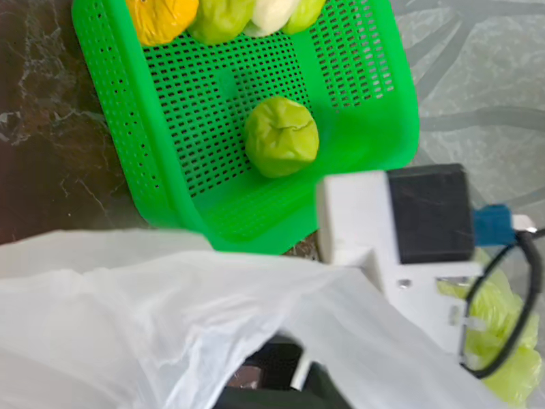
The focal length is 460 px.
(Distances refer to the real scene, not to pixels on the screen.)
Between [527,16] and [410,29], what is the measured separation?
0.140 metres

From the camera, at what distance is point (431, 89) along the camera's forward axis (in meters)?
0.744

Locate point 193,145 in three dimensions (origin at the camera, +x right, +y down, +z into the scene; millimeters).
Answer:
(-74, -51, 412)

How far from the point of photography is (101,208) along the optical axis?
1.097 feet

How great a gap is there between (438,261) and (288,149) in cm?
26.9

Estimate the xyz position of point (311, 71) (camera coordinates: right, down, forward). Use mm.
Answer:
(39, -148, 572)

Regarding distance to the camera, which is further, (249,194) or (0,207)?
(249,194)

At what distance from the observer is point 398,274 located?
0.169m

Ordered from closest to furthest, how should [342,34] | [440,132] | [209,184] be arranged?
[209,184]
[342,34]
[440,132]

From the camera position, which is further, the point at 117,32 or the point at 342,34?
the point at 342,34

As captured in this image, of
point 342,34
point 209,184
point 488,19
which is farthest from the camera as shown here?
point 488,19

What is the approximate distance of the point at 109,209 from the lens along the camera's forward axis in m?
0.340

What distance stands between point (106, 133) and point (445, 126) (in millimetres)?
538

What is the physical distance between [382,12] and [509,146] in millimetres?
273

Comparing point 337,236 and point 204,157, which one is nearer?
point 337,236

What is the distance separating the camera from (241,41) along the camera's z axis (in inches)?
19.29

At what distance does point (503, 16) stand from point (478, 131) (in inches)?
5.46

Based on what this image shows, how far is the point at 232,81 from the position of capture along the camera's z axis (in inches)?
18.42

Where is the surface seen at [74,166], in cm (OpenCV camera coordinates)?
(-14.9, -2.6, 32.0)

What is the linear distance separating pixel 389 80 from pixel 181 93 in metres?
0.248

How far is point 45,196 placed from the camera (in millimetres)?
299

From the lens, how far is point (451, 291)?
178mm

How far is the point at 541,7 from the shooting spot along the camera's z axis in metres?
0.661
